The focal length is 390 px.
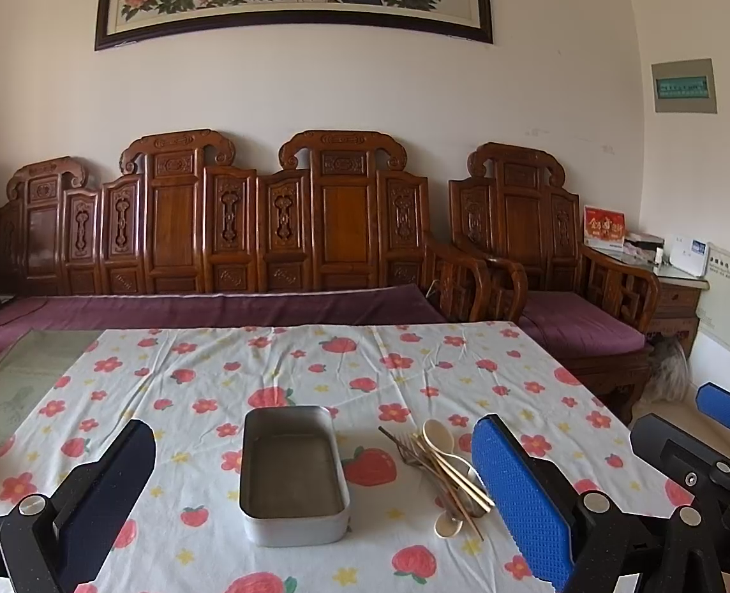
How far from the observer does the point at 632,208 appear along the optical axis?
179.9 cm

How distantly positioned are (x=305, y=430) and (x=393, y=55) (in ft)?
5.067

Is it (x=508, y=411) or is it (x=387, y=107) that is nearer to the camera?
(x=508, y=411)

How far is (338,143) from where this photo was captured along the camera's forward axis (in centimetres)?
150.4

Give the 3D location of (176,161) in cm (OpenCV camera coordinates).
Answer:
(-76.0, -57.1, 141.7)

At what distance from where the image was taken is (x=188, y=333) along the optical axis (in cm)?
86.8

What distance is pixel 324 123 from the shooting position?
1.509 m

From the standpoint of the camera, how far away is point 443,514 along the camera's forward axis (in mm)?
421

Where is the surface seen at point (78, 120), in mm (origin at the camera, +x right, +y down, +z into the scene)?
(-1265, -834, 1302)

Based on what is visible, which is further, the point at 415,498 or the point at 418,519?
the point at 415,498

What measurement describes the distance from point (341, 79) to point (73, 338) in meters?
1.381

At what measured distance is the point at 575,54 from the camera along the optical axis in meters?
1.527

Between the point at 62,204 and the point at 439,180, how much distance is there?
66.83 inches

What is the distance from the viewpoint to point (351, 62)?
56.88 inches

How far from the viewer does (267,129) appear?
4.856 feet

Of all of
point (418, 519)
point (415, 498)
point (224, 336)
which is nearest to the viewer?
point (418, 519)

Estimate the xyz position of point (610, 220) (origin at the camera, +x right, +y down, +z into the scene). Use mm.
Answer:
(1270, -393, 1705)

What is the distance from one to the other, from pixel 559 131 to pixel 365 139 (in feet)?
3.215

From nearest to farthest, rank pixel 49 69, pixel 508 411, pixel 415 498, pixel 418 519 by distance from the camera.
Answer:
pixel 418 519 < pixel 415 498 < pixel 508 411 < pixel 49 69

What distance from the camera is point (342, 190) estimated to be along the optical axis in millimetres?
1540

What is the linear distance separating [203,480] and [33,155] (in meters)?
1.855

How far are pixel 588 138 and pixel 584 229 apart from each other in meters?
0.480

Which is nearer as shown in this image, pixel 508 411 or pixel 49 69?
pixel 508 411
